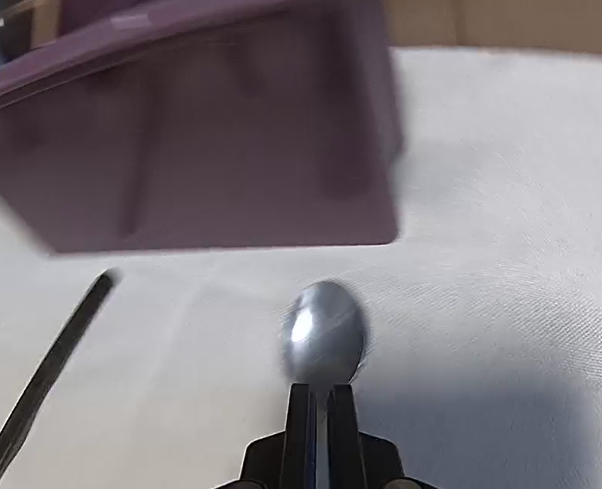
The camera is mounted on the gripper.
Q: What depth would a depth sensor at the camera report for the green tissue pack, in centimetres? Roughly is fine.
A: Not in frame
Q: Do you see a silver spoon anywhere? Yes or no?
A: Yes
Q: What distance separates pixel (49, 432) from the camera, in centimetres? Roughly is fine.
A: About 15 cm
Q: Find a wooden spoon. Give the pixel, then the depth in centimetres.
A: Not in the image
